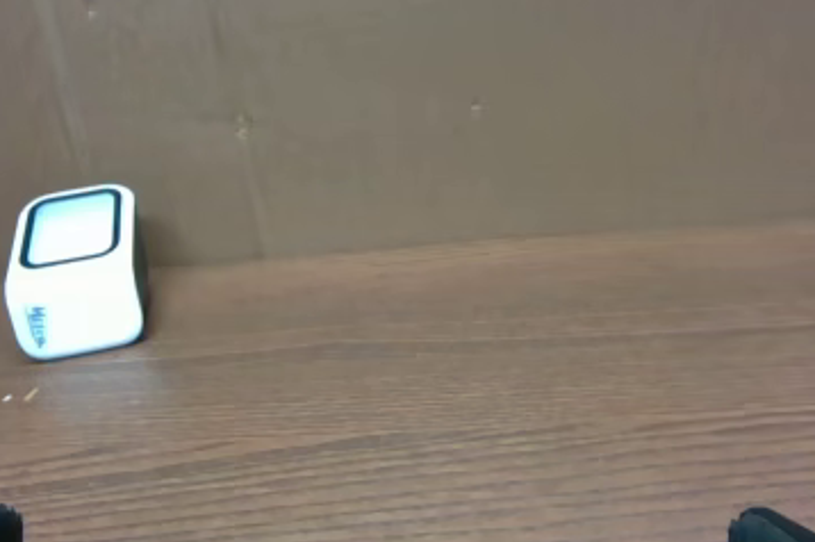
Which half of the photo should I crop off to remove the white scanner, left or right?
A: right B: left
Answer:
B
Pushing it toward the image centre, which direction does the white scanner go: right or left?
A: right B: left
Answer:
A
